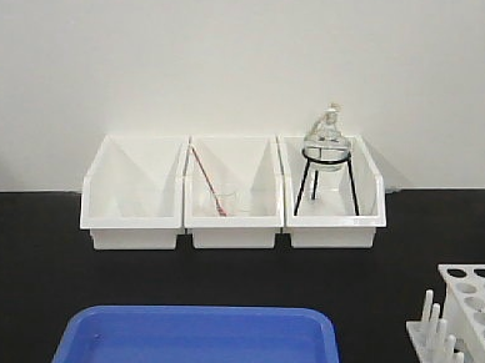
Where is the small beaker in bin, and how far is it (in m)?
(219, 201), 1.074 m
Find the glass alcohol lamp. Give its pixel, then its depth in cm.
(326, 149), 101.6 cm
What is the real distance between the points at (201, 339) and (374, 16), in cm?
61.3
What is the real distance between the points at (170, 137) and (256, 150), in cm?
15.9
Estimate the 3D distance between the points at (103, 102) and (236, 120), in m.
0.241
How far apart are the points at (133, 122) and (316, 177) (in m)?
0.351
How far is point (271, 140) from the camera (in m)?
1.122
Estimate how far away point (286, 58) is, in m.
1.069
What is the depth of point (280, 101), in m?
1.099
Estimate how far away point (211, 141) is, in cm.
112.5
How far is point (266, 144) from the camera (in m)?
1.124
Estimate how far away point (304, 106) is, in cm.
110.4
